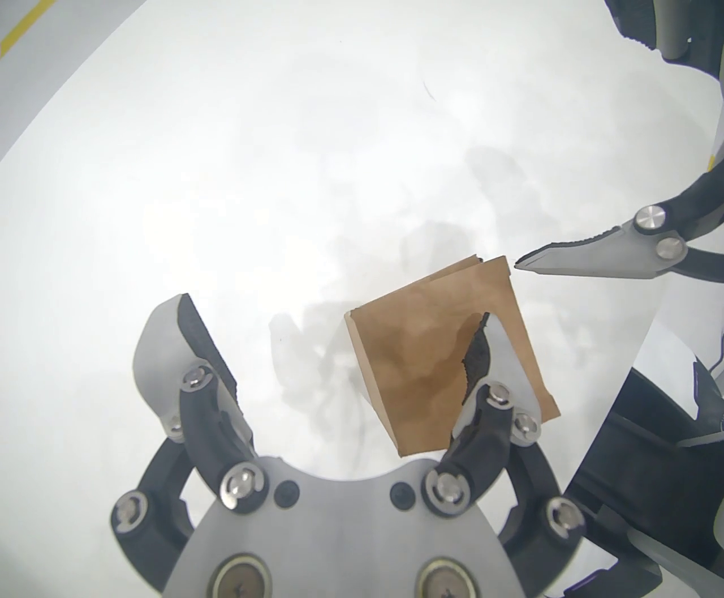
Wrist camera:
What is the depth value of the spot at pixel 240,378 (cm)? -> Approx. 21.4cm.
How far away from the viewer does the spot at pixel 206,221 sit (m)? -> Approx. 0.223m.
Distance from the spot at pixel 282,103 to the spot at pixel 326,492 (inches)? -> Approx. 11.3in.
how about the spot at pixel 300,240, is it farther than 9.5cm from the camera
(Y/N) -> Y.
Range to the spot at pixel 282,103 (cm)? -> Approx. 23.5cm.
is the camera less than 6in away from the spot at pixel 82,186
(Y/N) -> N.
